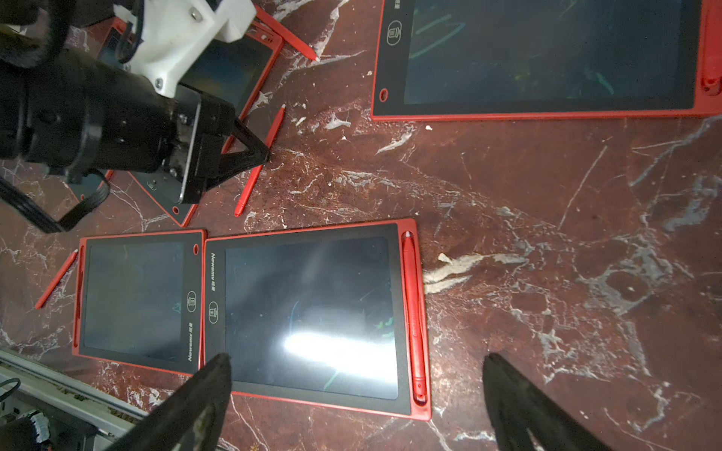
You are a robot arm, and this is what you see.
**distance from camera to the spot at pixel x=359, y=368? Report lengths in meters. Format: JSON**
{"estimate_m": 0.210}

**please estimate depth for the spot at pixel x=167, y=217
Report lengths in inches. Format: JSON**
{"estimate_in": 11.8}

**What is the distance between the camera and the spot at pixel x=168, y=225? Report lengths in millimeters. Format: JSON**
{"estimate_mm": 298}

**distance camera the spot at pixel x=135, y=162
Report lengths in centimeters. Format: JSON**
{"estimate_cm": 15.3}

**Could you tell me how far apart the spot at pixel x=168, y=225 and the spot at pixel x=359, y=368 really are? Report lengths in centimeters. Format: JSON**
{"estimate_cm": 26.4}

